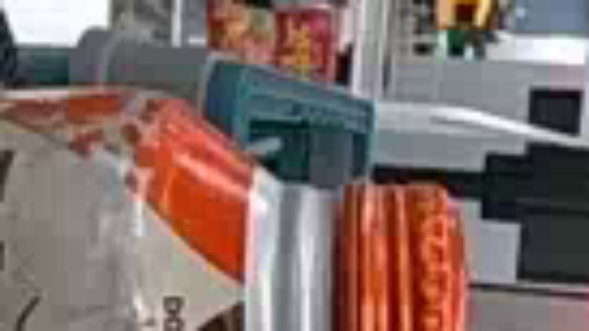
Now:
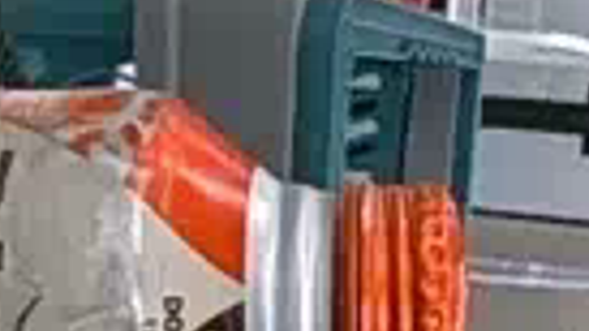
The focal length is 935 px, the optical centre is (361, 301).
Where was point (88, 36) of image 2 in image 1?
hidden
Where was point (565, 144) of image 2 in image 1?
[468, 212]
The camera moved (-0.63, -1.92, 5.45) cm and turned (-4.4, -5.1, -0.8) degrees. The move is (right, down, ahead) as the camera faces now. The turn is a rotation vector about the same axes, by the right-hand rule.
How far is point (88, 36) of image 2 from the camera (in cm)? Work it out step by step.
In image 1: hidden, so can't triangulate
Estimated depth ≈ 27.3 cm
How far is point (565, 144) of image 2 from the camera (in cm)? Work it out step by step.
In image 1: (468, 212)
Lens distortion: small
With the camera's turn undone = (468, 212) rotated by (4.4, 5.1, 0.8) degrees = (557, 139)
Shift in x = 557 - 565 = -8 px, too small to triangulate
Estimated depth ≈ 219.0 cm
